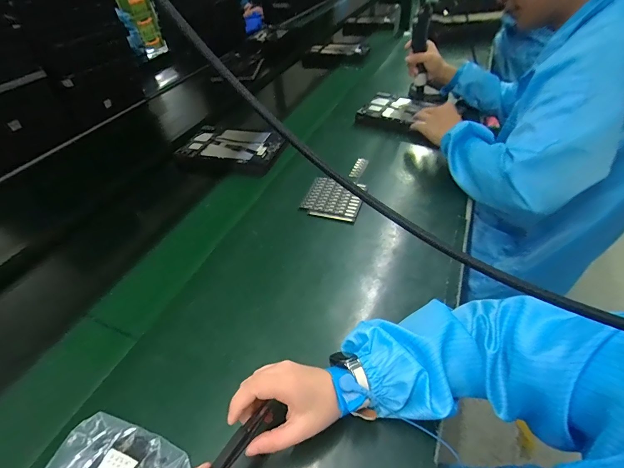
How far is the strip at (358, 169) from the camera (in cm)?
69.2
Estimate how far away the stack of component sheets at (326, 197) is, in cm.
61.5
